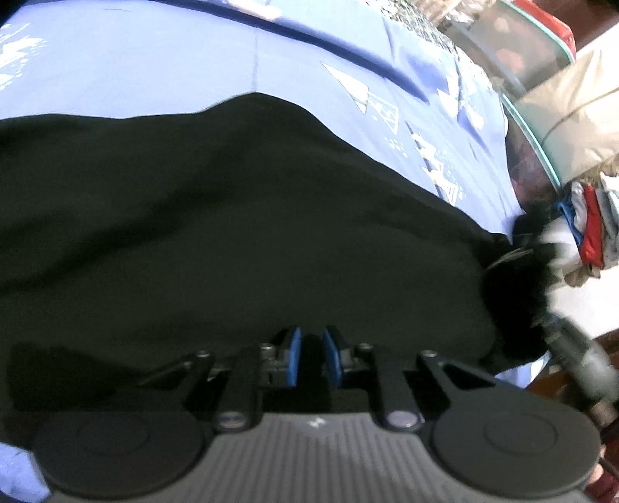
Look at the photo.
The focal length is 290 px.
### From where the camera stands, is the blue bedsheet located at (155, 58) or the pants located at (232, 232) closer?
The pants

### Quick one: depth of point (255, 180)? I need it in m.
0.185 m

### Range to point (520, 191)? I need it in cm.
65.5 cm

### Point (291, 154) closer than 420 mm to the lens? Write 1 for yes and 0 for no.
1

